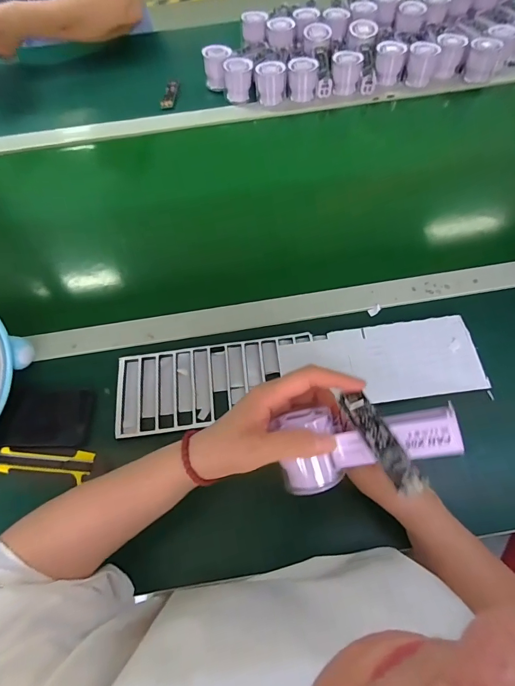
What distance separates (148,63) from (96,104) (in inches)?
7.61

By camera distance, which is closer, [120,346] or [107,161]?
[120,346]

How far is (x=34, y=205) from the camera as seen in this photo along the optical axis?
3.193 feet

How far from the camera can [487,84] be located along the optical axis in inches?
29.77

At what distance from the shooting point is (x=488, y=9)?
0.82 meters

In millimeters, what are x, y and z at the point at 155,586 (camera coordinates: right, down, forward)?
(-142, 338, 537)

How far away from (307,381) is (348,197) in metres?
0.69

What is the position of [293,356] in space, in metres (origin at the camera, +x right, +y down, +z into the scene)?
(0.047, 0.018, 0.518)

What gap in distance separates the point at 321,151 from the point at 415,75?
0.21m

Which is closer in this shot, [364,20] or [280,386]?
[280,386]

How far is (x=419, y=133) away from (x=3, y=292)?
3.402 feet

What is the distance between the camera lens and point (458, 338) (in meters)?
0.51

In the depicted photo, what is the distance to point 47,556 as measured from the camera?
33.0cm

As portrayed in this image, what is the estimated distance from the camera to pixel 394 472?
10.68 inches

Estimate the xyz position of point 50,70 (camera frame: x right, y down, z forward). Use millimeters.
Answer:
(-492, -648, 922)

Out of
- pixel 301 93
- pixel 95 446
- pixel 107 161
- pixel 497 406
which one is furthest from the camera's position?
pixel 107 161

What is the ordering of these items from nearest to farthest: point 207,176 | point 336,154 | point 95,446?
point 95,446 < point 336,154 < point 207,176

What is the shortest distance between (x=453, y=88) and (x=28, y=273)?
105.0cm

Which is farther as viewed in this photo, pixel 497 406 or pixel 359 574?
pixel 497 406

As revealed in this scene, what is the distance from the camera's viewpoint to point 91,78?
1.01 meters

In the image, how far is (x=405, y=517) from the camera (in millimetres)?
399

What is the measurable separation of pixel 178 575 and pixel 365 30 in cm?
100.6

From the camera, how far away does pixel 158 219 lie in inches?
51.06
